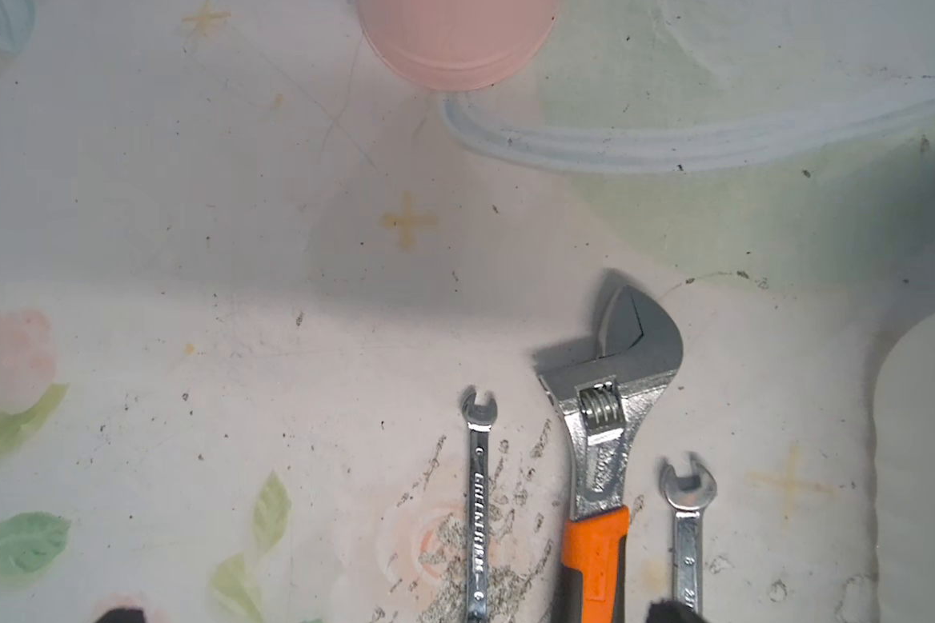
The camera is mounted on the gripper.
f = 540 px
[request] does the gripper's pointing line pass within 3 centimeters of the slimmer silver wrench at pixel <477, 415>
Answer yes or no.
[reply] no
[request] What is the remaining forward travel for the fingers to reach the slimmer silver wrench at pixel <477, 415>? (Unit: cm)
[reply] ~12 centimeters
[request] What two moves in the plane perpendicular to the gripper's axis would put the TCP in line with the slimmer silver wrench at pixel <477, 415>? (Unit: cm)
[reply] 4 centimeters right / 5 centimeters down
